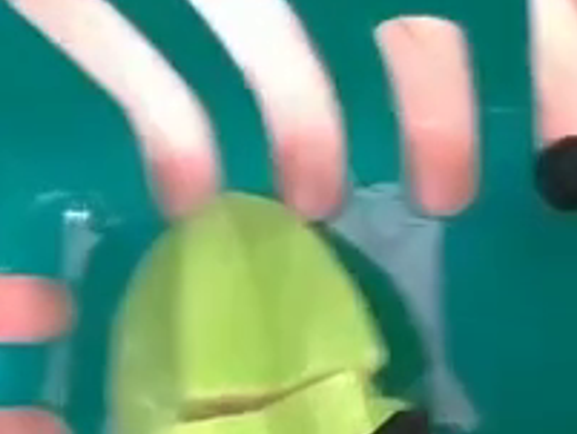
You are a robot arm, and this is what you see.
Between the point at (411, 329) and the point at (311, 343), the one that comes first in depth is the point at (311, 343).
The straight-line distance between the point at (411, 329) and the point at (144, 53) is sixty-nine millimetres.
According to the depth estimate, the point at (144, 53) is one hundred sixty-five millimetres from the camera.
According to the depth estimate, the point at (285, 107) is one hundred seventy-eight millimetres from the camera.
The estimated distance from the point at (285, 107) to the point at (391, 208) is twenty-eight millimetres.
